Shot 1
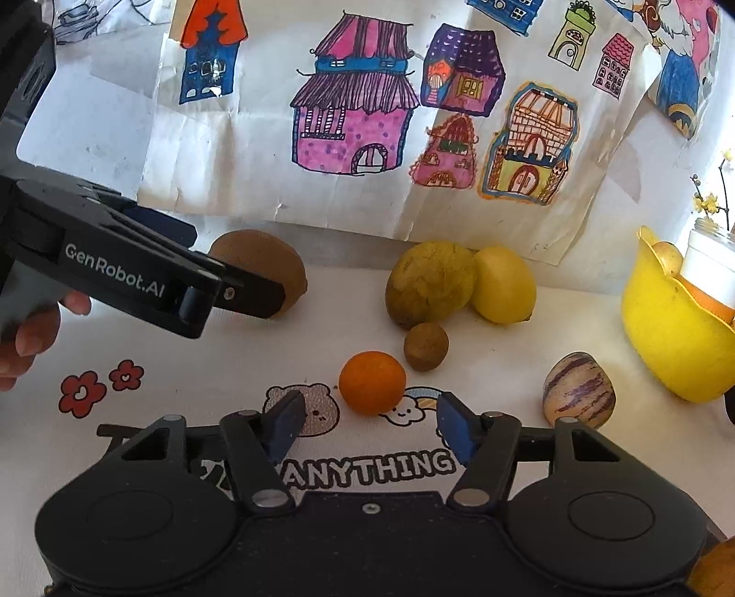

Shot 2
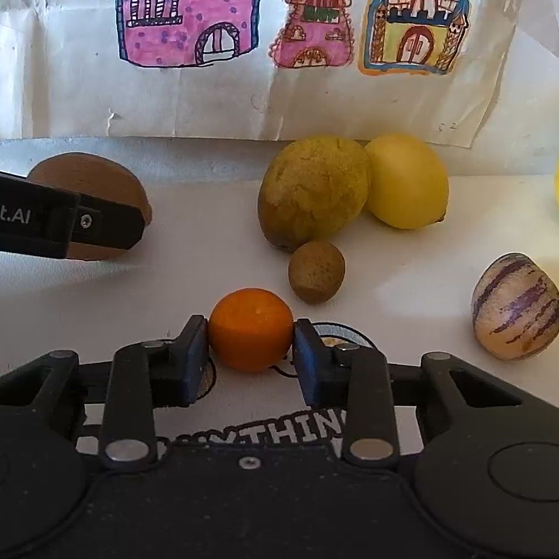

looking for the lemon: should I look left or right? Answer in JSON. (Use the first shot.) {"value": "right"}
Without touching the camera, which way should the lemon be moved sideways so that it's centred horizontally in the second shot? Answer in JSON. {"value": "left"}
